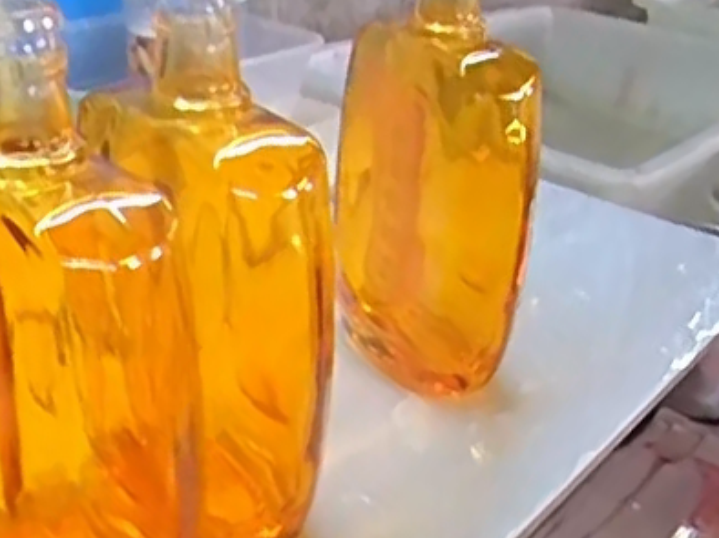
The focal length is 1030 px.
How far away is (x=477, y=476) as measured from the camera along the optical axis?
0.429 metres

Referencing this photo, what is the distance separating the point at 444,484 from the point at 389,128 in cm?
15.1

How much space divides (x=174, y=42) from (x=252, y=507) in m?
0.169

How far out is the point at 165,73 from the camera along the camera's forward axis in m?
0.317

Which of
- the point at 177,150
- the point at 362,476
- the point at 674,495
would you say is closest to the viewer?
the point at 177,150

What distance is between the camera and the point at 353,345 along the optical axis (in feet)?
1.624

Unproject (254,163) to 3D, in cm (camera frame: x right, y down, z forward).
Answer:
(-3.4, -3.4, 33.0)

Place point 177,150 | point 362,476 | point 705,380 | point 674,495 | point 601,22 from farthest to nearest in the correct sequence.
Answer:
point 601,22
point 705,380
point 674,495
point 362,476
point 177,150

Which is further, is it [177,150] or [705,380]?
[705,380]

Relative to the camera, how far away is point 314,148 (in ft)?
1.041

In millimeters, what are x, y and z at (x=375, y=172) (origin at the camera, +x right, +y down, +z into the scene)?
(7, -43, 453)

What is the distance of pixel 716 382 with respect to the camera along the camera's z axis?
2.236 feet

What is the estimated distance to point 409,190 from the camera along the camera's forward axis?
1.458 feet

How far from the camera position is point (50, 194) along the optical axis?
28.1 cm

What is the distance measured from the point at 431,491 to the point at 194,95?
192mm

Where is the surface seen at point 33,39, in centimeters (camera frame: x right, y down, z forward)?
(-8.3, -5.8, 26.3)

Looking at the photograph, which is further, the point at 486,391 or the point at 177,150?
the point at 486,391

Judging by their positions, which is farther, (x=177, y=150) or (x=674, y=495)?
(x=674, y=495)

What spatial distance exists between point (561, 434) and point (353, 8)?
638 millimetres

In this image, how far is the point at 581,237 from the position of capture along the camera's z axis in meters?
0.620

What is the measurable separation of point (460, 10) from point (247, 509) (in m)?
0.214

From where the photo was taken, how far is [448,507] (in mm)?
411

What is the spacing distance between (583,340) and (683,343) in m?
0.055
